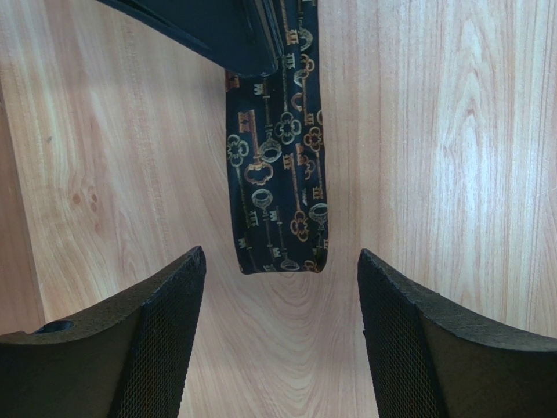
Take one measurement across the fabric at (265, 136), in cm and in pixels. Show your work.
True size ≈ 3.9 cm
Opposite edges: (227, 139), (322, 134)
Apparent size = sqrt((322 - 227)^2 + (139 - 134)^2) = 95 px
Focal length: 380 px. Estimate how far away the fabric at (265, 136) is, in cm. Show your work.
Depth = focal length * true size / apparent size = 380 * 3.9 / 95 = 15.6 cm
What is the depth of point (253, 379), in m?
0.216
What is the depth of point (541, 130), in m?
0.155
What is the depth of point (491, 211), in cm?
16.7
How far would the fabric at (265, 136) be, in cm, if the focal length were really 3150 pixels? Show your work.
Depth = focal length * true size / apparent size = 3150 * 3.9 / 95 = 129.3 cm
